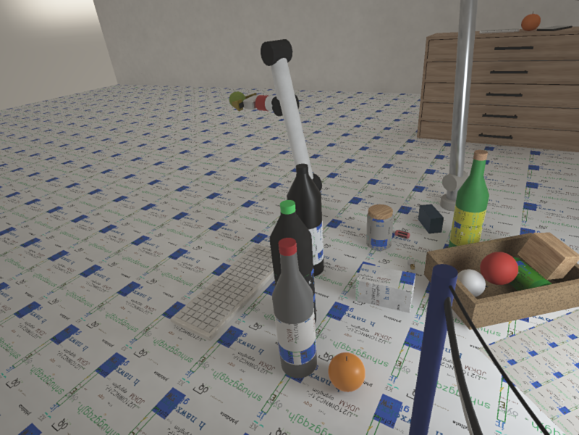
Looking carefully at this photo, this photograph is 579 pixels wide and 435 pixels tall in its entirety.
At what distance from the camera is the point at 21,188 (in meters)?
1.759

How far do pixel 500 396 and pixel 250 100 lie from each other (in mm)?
1112

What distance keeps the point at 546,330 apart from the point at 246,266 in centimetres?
73.1

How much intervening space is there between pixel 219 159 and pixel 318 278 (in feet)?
3.655

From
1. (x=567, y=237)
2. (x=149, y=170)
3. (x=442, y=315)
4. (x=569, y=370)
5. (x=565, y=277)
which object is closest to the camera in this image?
(x=442, y=315)

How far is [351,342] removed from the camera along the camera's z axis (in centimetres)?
79.1

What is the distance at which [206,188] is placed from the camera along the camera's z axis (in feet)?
5.166

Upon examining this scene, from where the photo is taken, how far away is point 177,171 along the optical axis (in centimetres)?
178.7

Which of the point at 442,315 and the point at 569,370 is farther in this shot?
the point at 569,370

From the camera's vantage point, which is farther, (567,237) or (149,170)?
(149,170)

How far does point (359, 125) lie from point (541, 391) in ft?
5.879

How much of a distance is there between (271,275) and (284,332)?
13.31 inches

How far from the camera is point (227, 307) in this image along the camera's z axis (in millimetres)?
895

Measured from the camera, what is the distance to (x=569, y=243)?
103.4 centimetres

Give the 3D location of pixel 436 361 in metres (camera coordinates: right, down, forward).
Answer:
(0.179, 0.175, 0.441)

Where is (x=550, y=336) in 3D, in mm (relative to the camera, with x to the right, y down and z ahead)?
(553, 251, 764)

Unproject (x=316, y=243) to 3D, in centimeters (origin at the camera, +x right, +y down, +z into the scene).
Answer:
(7.1, 6.8, 94.8)

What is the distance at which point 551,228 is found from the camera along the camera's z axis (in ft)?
3.640

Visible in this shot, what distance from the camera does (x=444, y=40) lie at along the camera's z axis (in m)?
1.660

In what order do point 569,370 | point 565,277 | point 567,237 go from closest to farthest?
point 569,370 < point 565,277 < point 567,237

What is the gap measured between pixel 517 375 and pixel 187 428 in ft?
2.062

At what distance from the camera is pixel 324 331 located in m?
0.824

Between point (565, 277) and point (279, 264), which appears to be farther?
point (565, 277)
